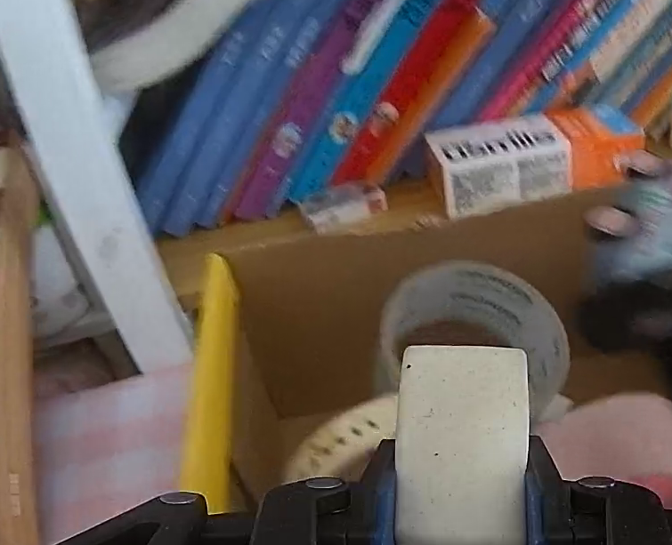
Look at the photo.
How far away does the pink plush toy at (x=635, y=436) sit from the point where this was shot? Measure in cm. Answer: About 22.7cm.
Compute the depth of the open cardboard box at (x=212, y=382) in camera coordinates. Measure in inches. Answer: About 9.9in.
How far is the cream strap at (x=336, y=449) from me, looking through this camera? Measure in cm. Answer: About 24.7cm.
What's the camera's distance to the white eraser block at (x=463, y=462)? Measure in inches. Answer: About 4.8in.
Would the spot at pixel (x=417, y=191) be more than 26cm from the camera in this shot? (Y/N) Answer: Y.
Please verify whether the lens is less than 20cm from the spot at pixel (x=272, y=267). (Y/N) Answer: N.
